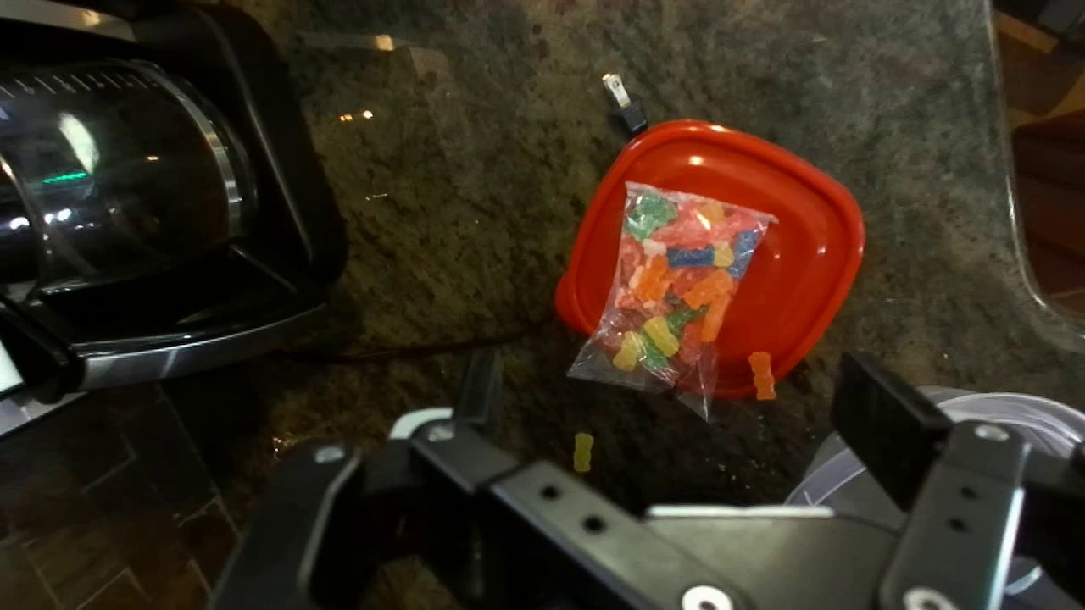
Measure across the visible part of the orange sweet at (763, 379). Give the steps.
Actual size: about 3.0 cm
Opposite edges: (758, 351), (767, 400)
Apparent size = sqrt((767 - 758)^2 + (400 - 351)^2) = 50 px
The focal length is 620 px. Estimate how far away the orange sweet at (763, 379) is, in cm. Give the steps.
Distance = focal length * actual size / apparent size = 620 * 3.0 / 50 = 37.2 cm
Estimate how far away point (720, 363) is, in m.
0.395
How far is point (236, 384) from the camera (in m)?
0.522
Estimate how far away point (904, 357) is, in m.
0.374
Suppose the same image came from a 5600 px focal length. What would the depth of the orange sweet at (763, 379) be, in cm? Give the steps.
Distance = focal length * actual size / apparent size = 5600 * 3.0 / 50 = 336.0 cm
